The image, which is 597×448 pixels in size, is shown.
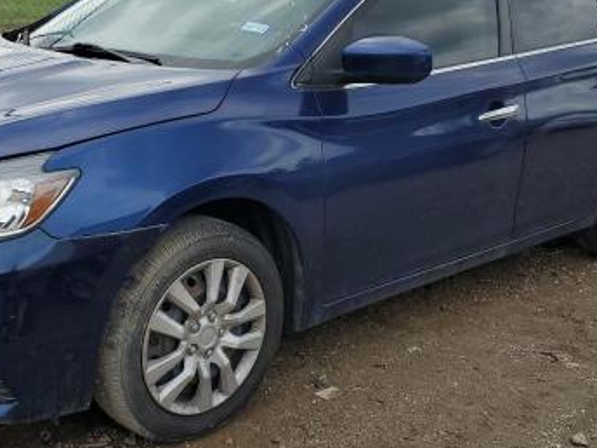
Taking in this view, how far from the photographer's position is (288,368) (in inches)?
146

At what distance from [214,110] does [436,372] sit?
1445 millimetres

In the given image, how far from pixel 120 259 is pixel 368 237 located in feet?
3.61

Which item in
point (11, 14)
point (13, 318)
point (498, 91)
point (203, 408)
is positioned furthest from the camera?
point (11, 14)

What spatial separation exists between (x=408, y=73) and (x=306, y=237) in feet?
2.17

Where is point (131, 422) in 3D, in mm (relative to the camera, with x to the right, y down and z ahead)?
(-517, 613, 2931)

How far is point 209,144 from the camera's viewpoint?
2.93 meters

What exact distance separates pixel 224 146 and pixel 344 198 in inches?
22.4

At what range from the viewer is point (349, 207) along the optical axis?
3380 mm

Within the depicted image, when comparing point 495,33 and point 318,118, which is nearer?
point 318,118

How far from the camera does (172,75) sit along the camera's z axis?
316 cm

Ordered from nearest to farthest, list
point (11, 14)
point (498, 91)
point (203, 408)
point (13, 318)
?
point (13, 318) → point (203, 408) → point (498, 91) → point (11, 14)

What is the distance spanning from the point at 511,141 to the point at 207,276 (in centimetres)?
166

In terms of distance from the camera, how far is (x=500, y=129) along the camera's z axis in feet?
13.1

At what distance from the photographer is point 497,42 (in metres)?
4.10

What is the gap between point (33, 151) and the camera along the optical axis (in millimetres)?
2635

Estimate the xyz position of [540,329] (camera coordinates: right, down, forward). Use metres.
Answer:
(1.05, 0.46, 4.27)

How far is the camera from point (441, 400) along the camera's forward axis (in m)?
3.55

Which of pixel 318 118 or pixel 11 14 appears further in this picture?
pixel 11 14

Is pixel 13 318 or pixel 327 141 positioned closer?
pixel 13 318

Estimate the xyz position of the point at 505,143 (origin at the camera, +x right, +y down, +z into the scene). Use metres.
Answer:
(0.86, -0.34, 4.03)

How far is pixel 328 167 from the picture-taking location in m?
3.27

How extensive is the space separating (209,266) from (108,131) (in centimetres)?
54
